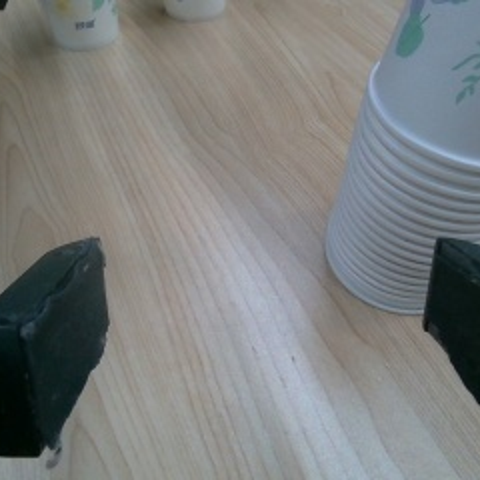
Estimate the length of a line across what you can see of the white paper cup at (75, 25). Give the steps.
Physical size ≈ 4.9 cm
Edges: (51, 25), (117, 25)
Size in the image = 117 - 51 = 66 px
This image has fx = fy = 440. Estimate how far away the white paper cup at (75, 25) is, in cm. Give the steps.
Distance from the camera = focal length · physical size / size in the image = 440 · 4.9 / 66 = 32.7 cm
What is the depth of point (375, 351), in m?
0.195
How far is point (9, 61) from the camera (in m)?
0.337
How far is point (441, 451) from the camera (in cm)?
17.0
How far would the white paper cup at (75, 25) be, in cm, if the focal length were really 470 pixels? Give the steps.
Distance from the camera = focal length · physical size / size in the image = 470 · 4.9 / 66 = 34.9 cm
